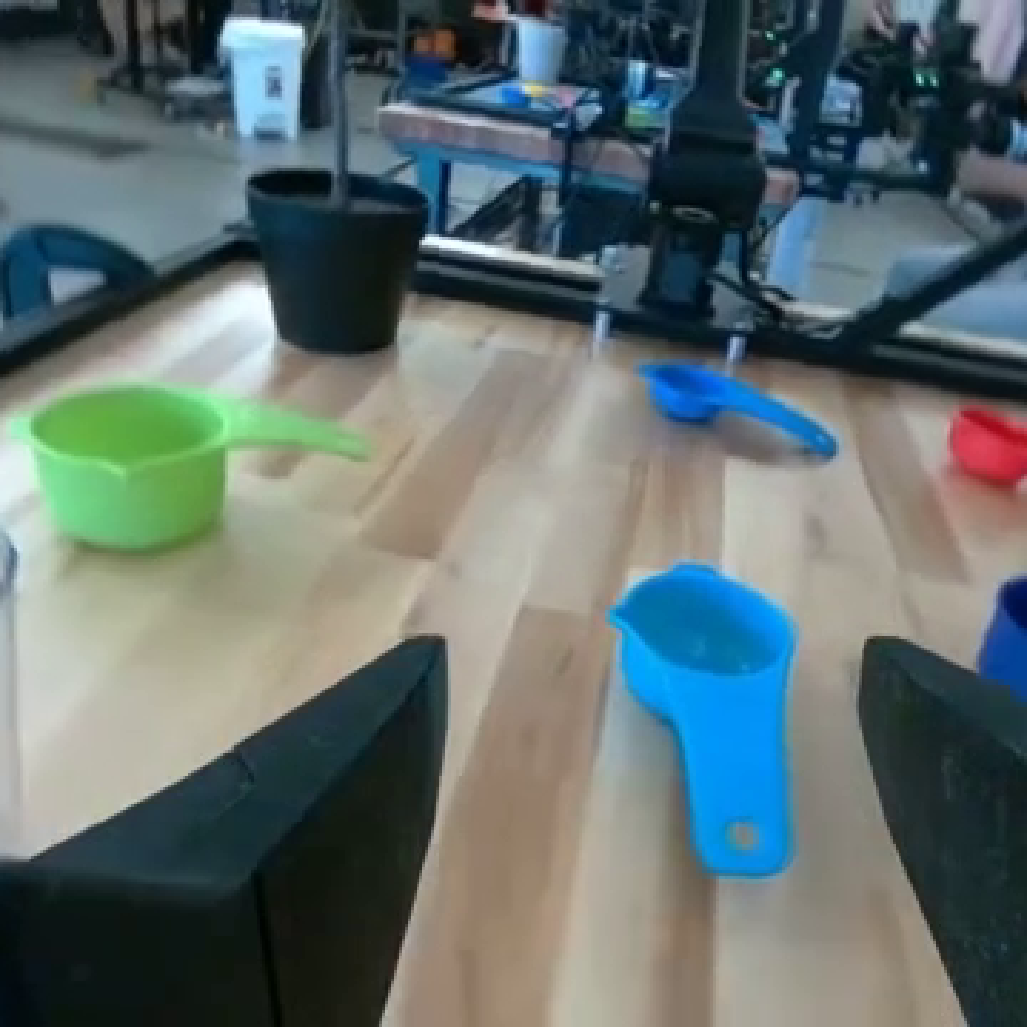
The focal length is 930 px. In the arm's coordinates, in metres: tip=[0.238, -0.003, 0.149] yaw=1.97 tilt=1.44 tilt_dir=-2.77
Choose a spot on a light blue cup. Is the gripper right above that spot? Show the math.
Light blue cup: at (706, 631)
Spot straight below the gripper: below the picture
Gap right in the picture: about 0.060 m
Gap up in the picture: about 0.219 m
Picture right, in the arm's axes = (cos(yaw), sin(yaw)) = (cos(1.97), sin(1.97)) = (-0.389, 0.921)
Picture up, in the arm's axes = (-sin(yaw), cos(yaw)) = (-0.921, -0.389)
Move = gap right * picture right + gap up * picture up = 0.060 * (-0.389, 0.921) + 0.219 * (-0.921, -0.389) = (-0.225, -0.030) m
Target = tip + move = (0.238, -0.003) + (-0.225, -0.030) = (0.013, -0.033) m
Length of the move = sqrt((-0.225)^2 + (-0.030)^2) = 0.227 m
Lined up (within 0.02 m)? 0.227 >= 0.02, so no
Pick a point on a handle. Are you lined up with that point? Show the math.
Handle: at (263, 426)
Spot straight below the gripper: below the picture
Gap right in the picture: about -0.137 m
Gap up in the picture: about 0.295 m
Picture right, in the arm's axes = (cos(yaw), sin(yaw)) = (cos(1.97), sin(1.97)) = (-0.389, 0.921)
Picture up, in the arm's axes = (-sin(yaw), cos(yaw)) = (-0.921, -0.389)
Move = gap right * picture right + gap up * picture up = -0.137 * (-0.389, 0.921) + 0.295 * (-0.921, -0.389) = (-0.218, -0.241) m
Target = tip + move = (0.238, -0.003) + (-0.218, -0.241) = (0.020, -0.244) m
Length of the move = sqrt((-0.218)^2 + (-0.241)^2) = 0.325 m
Lined up (within 0.02 m)? 0.325 >= 0.02, so no
